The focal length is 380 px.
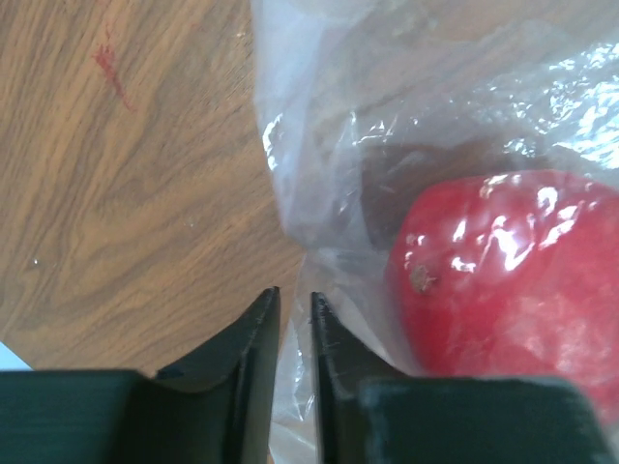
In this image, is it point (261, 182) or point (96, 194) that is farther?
point (96, 194)

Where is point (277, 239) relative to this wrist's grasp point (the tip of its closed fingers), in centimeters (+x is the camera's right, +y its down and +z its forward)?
(-0.9, -2.3, 2.3)

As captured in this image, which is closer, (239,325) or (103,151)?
(239,325)

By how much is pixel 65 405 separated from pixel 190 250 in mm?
162

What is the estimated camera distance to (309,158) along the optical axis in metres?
0.15

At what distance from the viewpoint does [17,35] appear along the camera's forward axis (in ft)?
0.52

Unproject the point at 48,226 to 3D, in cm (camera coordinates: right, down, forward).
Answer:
(-14.8, -0.5, 20.7)

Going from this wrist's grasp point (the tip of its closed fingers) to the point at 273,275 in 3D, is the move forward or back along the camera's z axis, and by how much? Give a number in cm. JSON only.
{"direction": "forward", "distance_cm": 3.3}

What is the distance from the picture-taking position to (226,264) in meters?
0.19

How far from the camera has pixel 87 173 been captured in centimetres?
18.3

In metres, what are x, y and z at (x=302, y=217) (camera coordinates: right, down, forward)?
(-0.006, -0.007, 0.164)

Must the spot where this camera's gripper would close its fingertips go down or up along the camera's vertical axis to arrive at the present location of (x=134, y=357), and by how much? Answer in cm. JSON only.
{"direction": "down", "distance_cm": 5.4}

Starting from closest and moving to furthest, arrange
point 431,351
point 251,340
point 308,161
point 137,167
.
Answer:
point 251,340 → point 431,351 → point 308,161 → point 137,167

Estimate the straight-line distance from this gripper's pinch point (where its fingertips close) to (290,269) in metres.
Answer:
0.03

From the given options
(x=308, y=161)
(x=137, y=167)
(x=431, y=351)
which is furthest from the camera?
(x=137, y=167)

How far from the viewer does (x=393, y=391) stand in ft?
0.11

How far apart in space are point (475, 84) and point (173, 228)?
0.475ft

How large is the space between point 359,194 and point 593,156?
8.1cm

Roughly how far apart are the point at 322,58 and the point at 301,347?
13.7 centimetres

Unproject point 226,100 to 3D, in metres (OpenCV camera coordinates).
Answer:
(-0.035, -0.053, 0.149)

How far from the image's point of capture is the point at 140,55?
15.0 cm

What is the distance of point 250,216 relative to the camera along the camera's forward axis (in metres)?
0.17

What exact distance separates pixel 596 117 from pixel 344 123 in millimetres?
82

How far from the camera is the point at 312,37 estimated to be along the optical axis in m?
0.13

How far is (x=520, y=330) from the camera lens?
109 mm

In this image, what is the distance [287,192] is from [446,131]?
2.63 inches

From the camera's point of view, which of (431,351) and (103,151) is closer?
(431,351)
